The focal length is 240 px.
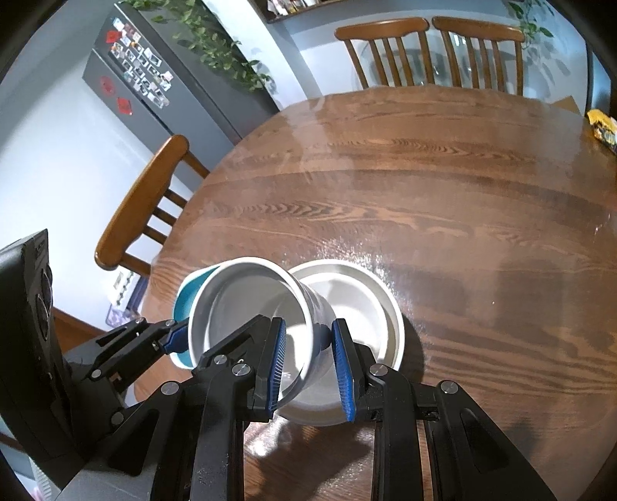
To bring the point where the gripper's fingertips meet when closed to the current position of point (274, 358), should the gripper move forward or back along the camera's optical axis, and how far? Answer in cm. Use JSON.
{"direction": "back", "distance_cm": 4.3}

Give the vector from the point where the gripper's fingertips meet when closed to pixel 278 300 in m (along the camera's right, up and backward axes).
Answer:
(-0.019, 0.013, -0.023)

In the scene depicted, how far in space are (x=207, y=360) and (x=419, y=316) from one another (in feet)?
0.621

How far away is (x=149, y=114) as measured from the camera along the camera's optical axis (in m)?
1.008

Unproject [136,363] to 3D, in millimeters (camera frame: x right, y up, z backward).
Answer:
(-101, -60, -106)

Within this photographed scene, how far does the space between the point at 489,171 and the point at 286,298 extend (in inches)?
12.44

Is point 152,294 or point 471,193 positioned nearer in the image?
point 471,193

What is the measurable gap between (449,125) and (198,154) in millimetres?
1437

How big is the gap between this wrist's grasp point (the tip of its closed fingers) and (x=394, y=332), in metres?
0.072

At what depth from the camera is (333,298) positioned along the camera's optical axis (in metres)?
0.205

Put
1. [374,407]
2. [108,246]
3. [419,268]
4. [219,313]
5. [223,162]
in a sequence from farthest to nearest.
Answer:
[223,162] → [108,246] → [419,268] → [219,313] → [374,407]

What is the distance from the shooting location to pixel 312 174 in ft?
1.225

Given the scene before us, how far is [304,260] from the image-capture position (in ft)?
0.976

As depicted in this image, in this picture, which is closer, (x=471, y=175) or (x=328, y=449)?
(x=328, y=449)

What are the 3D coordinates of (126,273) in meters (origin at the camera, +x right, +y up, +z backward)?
(-1.242, -0.068, -1.300)

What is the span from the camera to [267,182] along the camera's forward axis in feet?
1.370

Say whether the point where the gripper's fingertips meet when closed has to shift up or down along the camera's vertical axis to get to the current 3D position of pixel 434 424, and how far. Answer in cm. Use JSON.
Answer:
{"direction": "down", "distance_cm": 1.8}

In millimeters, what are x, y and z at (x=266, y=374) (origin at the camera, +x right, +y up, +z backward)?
(-14, -39, -77)

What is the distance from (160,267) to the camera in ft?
1.485

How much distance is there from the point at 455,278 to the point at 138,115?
178.1 cm

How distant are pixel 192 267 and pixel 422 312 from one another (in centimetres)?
37.1

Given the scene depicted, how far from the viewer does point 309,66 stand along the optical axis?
1.077 meters

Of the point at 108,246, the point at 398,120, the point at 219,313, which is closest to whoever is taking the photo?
the point at 219,313

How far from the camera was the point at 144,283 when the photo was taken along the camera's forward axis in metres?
1.394

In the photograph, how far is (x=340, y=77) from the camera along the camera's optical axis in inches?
42.83

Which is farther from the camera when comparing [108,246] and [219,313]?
[108,246]

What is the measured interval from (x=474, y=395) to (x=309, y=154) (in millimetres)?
435
